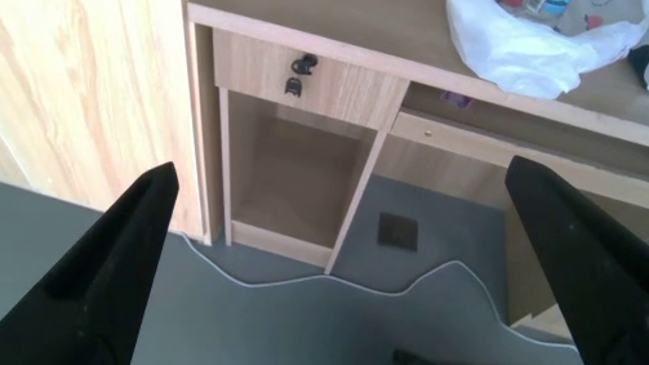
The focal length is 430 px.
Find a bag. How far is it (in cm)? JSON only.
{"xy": [530, 57], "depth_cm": 52.0}
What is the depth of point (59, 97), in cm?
78.0
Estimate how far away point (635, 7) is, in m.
0.61
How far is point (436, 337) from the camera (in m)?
1.06
